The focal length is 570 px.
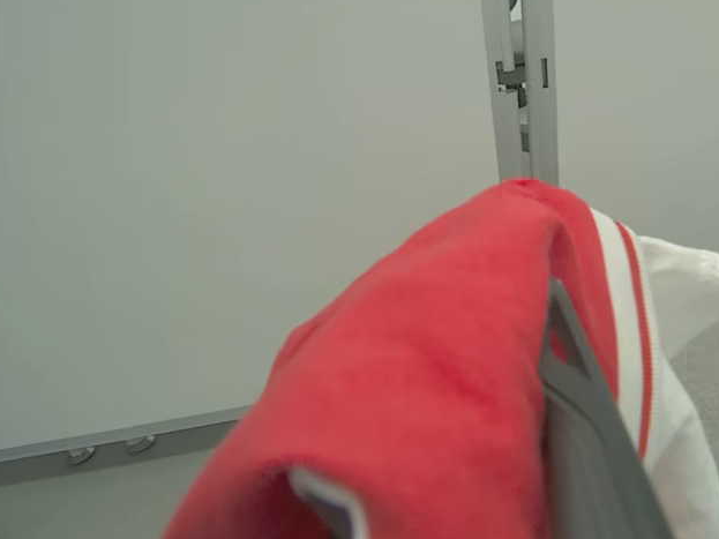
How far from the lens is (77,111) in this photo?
668mm

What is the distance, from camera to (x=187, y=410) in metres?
0.840

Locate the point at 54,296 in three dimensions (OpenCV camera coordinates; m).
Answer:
(-0.350, 0.030, 0.766)

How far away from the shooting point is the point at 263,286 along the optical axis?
75.2 cm

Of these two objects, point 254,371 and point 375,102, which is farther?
point 254,371

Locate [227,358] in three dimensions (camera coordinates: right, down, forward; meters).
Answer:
(-0.163, 0.114, 0.800)

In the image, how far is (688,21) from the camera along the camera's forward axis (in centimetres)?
57.2

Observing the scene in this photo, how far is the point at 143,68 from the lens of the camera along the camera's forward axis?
64.5cm

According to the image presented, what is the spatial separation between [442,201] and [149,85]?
0.337 m

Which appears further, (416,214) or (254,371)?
(254,371)

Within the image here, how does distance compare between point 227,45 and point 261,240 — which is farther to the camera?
point 261,240

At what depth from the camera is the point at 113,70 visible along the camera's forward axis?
648mm

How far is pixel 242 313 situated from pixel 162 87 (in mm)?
282

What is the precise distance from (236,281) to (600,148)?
48.0 cm

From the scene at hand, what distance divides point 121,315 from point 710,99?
2.534 ft

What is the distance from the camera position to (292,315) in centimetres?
76.7

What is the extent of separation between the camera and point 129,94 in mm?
657
